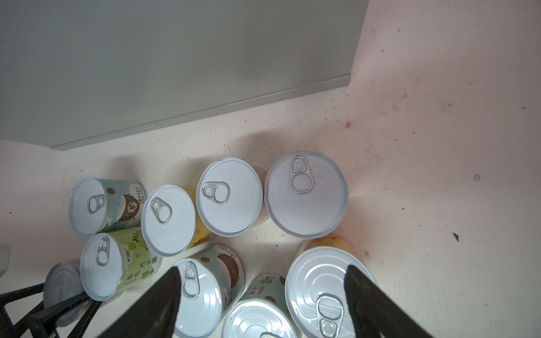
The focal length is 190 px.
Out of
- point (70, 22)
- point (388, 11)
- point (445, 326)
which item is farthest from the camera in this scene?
point (388, 11)

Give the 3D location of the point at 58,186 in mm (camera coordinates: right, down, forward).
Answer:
(-399, 33, 375)

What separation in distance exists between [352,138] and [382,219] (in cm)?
8.9

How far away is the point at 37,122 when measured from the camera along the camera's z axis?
0.266m

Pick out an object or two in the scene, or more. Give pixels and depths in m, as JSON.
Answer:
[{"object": "blue can", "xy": [202, 293], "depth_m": 0.192}, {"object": "orange can", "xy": [322, 286], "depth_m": 0.160}]

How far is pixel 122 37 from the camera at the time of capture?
0.475 feet

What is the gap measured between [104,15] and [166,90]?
0.291ft

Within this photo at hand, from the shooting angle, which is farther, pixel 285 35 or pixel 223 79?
pixel 223 79

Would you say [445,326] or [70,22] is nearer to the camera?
[70,22]

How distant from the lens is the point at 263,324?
0.171m

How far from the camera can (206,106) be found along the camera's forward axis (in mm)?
259

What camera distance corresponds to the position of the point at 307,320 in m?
0.161

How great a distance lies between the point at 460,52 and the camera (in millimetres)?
198

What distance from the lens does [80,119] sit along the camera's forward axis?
26.6 centimetres

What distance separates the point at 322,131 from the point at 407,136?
8.8 cm

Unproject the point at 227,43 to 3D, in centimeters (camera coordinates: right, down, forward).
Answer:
(-2.7, -9.8, 15.7)

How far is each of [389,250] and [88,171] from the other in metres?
0.488

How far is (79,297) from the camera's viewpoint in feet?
0.769
